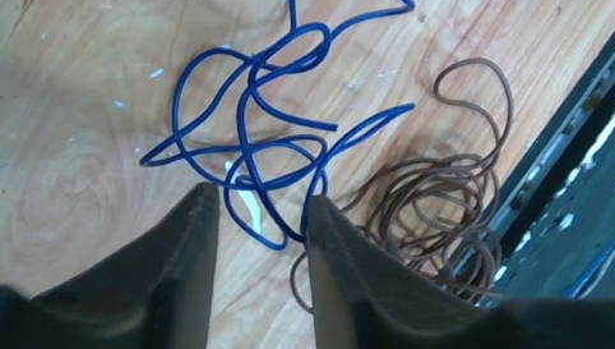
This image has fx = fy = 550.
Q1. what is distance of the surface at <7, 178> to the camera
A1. 6.0 inches.

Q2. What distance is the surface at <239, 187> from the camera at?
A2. 7.4 inches.

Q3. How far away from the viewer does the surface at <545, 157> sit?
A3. 10.5 inches.

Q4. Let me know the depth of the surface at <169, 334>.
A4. 2.8 inches.

